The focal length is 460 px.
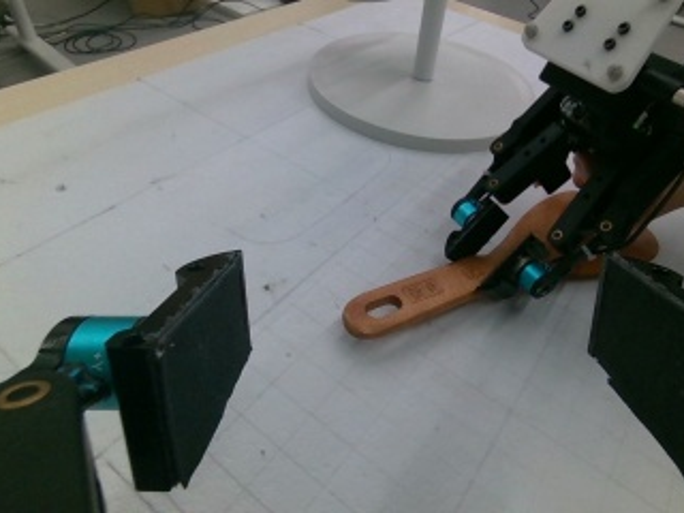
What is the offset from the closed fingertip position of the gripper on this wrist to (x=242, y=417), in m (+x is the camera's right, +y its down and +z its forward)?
(-0.060, 0.063, 0.090)

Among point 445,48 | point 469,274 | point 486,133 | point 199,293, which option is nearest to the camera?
point 199,293

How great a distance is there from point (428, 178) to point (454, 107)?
91 mm

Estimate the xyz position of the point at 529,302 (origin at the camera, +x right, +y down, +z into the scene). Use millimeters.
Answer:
(106, 26, 256)

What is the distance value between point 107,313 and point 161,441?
7.45 inches

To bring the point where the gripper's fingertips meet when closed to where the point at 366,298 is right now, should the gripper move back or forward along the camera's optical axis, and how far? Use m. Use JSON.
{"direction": "forward", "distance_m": 0.123}

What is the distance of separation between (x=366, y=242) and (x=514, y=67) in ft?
1.065

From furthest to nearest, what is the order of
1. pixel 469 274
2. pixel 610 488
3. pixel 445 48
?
pixel 445 48 → pixel 469 274 → pixel 610 488

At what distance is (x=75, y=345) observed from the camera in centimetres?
8.0

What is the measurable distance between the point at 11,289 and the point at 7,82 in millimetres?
1712

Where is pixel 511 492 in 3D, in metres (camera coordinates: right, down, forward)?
(0.069, 0.096, 0.184)

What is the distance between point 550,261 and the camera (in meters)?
0.227

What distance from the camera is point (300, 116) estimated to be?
1.240 feet

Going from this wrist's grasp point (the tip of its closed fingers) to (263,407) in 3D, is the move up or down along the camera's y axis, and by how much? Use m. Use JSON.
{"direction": "down", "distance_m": 0.060}

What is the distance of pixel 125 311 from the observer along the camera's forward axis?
23.7 cm

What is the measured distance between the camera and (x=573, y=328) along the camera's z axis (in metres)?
0.245

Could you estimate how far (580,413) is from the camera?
21.0 centimetres

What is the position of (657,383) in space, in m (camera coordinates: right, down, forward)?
(0.055, 0.022, 0.077)

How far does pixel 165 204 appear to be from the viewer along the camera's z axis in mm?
294

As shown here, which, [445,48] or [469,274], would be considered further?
[445,48]

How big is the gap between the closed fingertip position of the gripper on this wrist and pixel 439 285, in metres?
0.138

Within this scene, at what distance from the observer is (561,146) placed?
0.237 metres

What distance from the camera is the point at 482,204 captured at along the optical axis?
260mm

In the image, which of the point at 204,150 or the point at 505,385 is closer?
the point at 505,385

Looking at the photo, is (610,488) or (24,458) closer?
(24,458)

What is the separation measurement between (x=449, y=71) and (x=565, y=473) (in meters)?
0.360

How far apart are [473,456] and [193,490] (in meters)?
0.113
